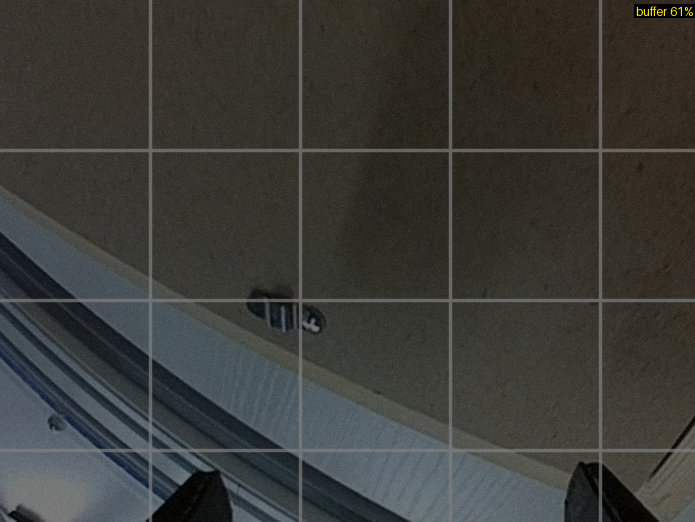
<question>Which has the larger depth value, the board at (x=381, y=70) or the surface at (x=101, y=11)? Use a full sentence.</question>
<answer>Of the two, the board at (x=381, y=70) and the surface at (x=101, y=11), the farther is the surface at (x=101, y=11).</answer>
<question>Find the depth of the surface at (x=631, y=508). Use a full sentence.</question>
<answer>The photo places the surface at (x=631, y=508) at a depth of 2.9 inches.</answer>
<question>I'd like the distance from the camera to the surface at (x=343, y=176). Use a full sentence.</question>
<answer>The estimated depth of the surface at (x=343, y=176) from the camera is 4.9 inches.</answer>
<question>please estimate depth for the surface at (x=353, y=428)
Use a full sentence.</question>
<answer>The range from the camera to the surface at (x=353, y=428) is 7.6 inches.</answer>
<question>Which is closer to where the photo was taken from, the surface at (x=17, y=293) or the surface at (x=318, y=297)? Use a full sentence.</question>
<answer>From the camera's viewpoint, the closer of the surface at (x=17, y=293) and the surface at (x=318, y=297) is the surface at (x=318, y=297).</answer>
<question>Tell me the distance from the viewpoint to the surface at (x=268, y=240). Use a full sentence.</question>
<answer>The camera depth at the surface at (x=268, y=240) is 5.6 inches.</answer>
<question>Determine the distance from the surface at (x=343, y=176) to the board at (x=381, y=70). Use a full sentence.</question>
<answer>Measured point to point, the surface at (x=343, y=176) and the board at (x=381, y=70) are 1.0 inches apart.</answer>
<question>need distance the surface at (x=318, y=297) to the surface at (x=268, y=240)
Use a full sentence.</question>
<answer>Between the surface at (x=318, y=297) and the surface at (x=268, y=240), the distance is 0.8 inches.</answer>
